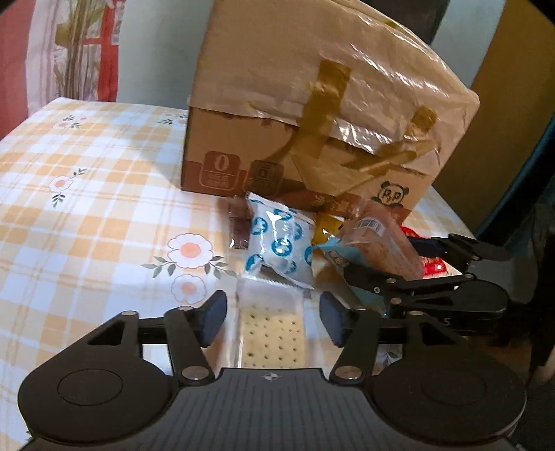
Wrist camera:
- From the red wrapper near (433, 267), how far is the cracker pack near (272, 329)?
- 22.2 cm
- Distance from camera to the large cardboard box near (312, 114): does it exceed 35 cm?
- No
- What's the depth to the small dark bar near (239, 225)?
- 24.1 cm
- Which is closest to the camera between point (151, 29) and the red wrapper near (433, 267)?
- The red wrapper near (433, 267)
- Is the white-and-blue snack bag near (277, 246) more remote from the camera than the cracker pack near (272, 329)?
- Yes
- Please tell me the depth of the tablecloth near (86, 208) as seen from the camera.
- 19.7 cm
